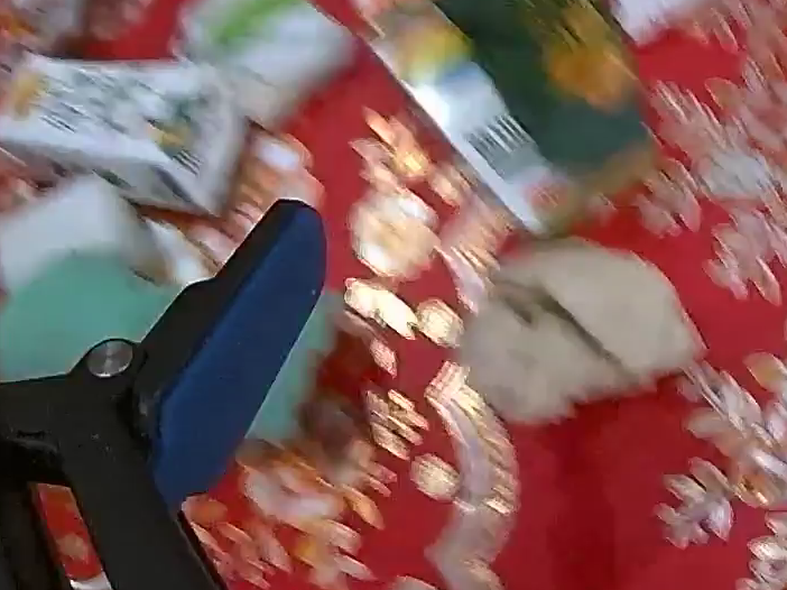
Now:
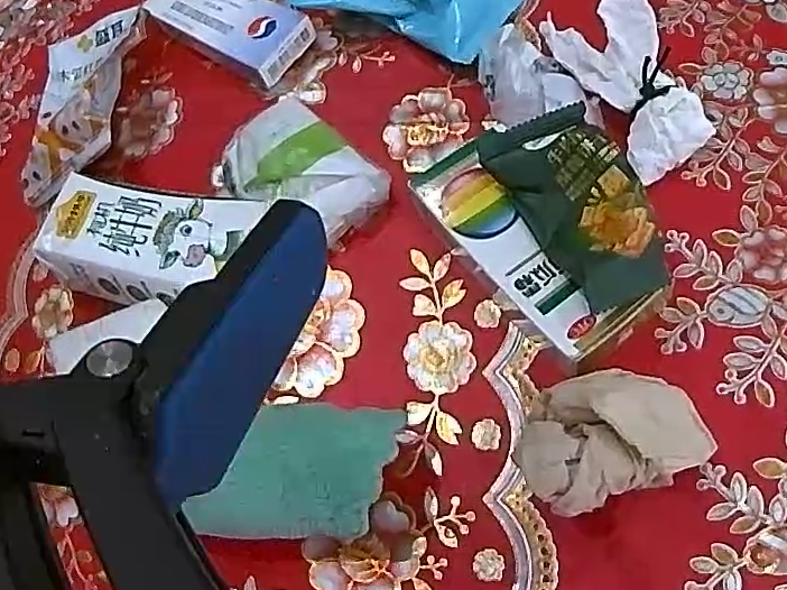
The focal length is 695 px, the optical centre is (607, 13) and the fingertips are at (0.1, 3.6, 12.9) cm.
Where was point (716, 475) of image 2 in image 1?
[705, 378]
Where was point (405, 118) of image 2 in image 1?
out of view
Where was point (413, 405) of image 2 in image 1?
[352, 283]
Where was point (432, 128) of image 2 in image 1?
out of view
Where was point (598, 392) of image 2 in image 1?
[558, 273]
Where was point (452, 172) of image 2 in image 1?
[413, 25]
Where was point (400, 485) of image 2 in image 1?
[343, 381]
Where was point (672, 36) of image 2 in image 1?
out of view
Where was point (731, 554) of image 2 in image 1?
[718, 477]
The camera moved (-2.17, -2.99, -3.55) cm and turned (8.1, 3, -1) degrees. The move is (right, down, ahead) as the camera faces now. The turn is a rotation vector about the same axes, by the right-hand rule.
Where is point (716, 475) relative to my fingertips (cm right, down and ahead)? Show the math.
Same point in image 1: (705, 378)
Lens distortion: too large to triangulate
Depth ≈ 21.1 cm
Right of the camera ≈ 4.0 cm
Down from the camera ≈ 16.9 cm
Offset = (right, down, depth) - fingertips = (4.0, 16.9, 21.1) - (0.1, 3.6, 12.9) = (3.9, 13.3, 8.2) cm
Would closing now pinch that exact spot? no
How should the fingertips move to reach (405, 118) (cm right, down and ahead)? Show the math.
Same point in image 1: out of view, so can't triangulate
Depth ≈ 34.2 cm
Right of the camera ≈ -10.4 cm
Down from the camera ≈ 5.4 cm
Offset = (right, down, depth) - fingertips = (-10.4, 5.4, 34.2) - (0.1, 3.6, 12.9) = (-10.5, 1.8, 21.3) cm
Would closing now pinch that exact spot? no
